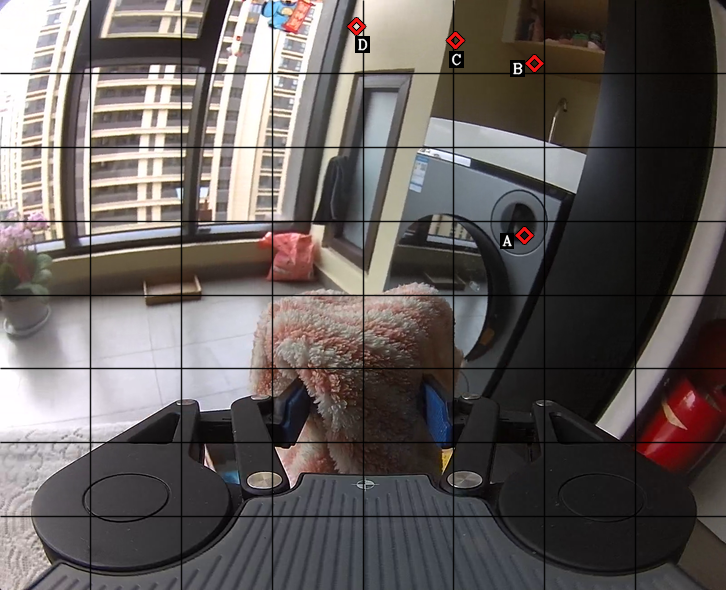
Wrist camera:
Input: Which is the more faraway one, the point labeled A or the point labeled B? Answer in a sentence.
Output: Comparing the point labeled A with the point labeled B, the object at greater depth is the point labeled B.
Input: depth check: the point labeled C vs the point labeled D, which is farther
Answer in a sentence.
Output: Seen from the camera, of the point labeled C and the point labeled D the further one is the point labeled D.
